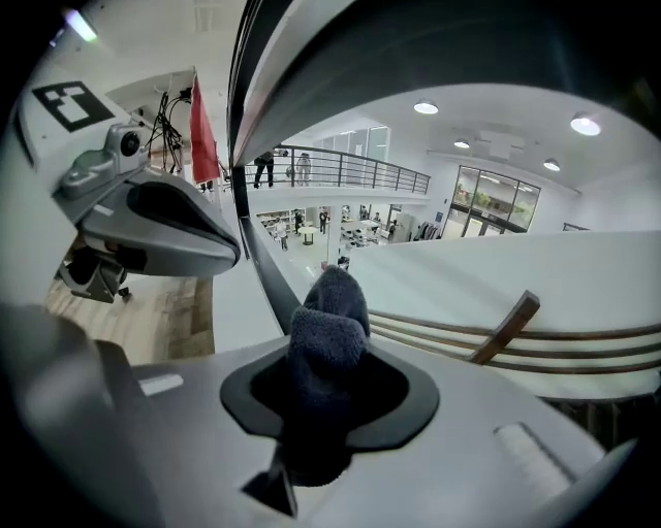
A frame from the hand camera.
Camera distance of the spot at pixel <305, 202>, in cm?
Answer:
323 centimeters from the camera.
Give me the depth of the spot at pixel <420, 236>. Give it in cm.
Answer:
I'd estimate 694 centimeters.
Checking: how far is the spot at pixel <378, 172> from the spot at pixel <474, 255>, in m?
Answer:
About 4.69 meters.
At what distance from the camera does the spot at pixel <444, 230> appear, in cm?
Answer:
Depth: 638 centimeters.
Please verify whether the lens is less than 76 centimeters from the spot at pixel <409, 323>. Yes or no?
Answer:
no
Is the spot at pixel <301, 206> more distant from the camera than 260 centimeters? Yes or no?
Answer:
yes
